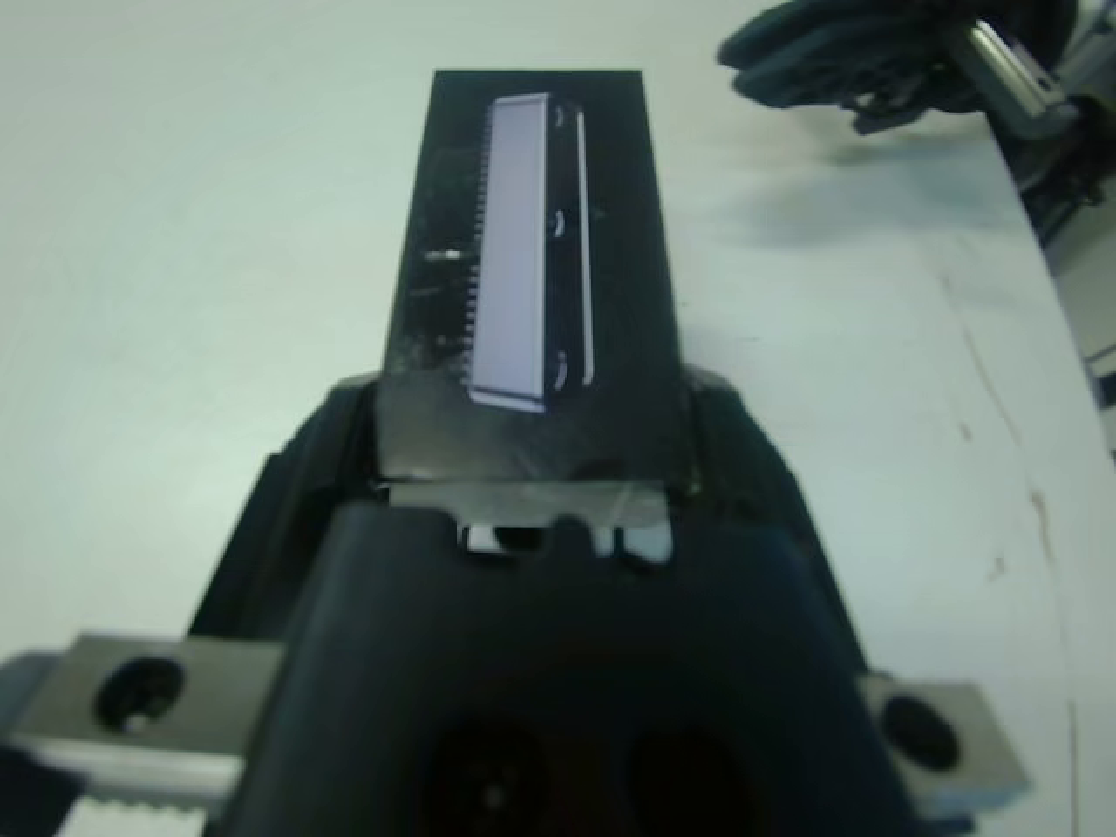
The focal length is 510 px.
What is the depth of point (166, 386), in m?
0.195
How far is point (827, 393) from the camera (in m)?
0.206
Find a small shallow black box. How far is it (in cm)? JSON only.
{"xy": [532, 367], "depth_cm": 9.2}
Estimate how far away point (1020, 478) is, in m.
0.195
